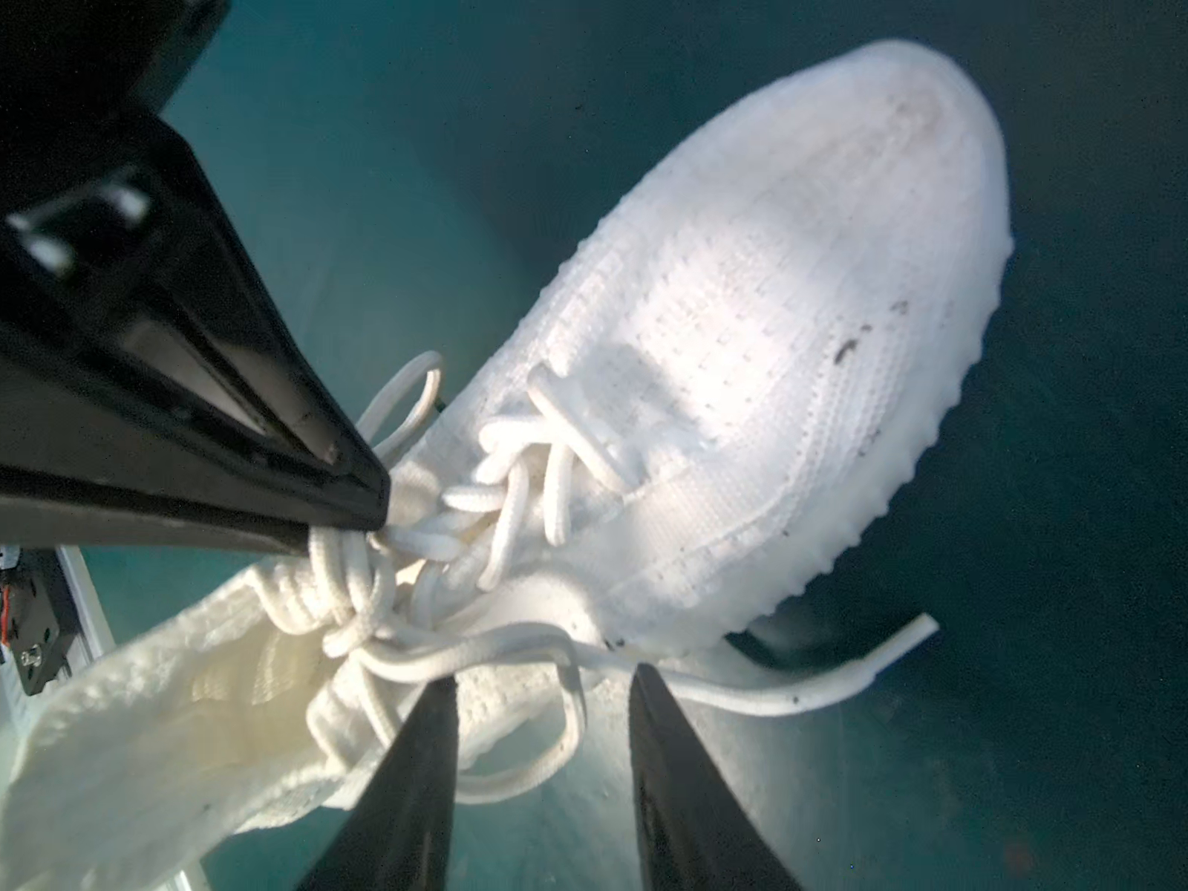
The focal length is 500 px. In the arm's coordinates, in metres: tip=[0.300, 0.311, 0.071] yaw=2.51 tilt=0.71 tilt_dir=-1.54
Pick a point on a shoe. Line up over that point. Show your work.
Shoe: at (705, 410)
Spot straight below the gripper: (529, 695)
Gap right in the picture ≈ 0.029 m
Gap up in the picture ≈ 0.051 m
Picture right, in the arm's axes = (cos(yaw), sin(yaw)) = (cos(2.51), sin(2.51)) = (-0.807, 0.590)
Picture up, in the arm's axes = (-sin(yaw), cos(yaw)) = (-0.590, -0.807)
Move = gap right · picture right + gap up · picture up = 0.029 · (-0.807, 0.590) + 0.051 · (-0.590, -0.807) = (-0.053, -0.024) m
New position = tip + move = (0.300, 0.311) + (-0.053, -0.024) = (0.247, 0.287) m
Distance to move = √((-0.053)² + (-0.024)²) = 0.058 m
Lined up before moving (within 0.02 m)? 0.058 ≥ 0.02, so no
